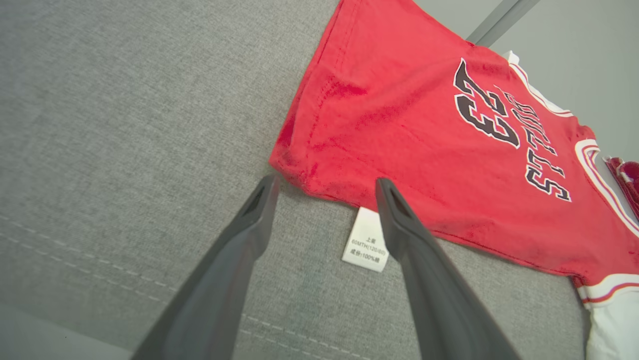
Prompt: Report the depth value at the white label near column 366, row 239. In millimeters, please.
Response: Approx. 130 mm

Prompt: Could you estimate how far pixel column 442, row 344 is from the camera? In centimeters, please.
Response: Approx. 5.4 cm

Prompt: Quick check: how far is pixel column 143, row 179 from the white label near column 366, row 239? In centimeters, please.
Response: Approx. 11.3 cm

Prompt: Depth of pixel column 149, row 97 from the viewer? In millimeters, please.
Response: Approx. 121 mm

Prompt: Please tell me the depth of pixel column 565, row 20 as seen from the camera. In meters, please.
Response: Approx. 0.538 m

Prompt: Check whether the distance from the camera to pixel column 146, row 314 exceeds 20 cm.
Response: Nope

